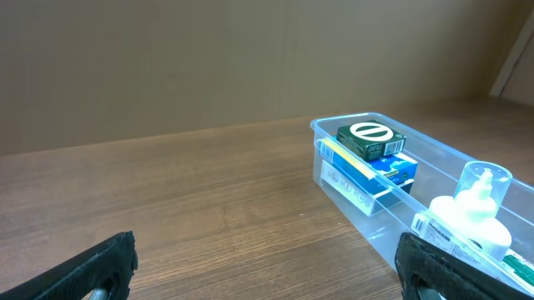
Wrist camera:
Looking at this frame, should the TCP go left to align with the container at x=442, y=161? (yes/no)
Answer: No.
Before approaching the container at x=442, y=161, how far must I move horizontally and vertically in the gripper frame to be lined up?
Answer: Right 8.8 in and down 3.6 in.
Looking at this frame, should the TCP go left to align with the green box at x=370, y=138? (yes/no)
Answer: No.
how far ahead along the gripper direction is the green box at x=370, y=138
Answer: 9.9 in.
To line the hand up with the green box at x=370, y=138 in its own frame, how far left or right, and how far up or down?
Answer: Right 5.2 in and down 2.7 in.
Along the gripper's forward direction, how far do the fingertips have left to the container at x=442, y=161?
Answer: 9.2 in.
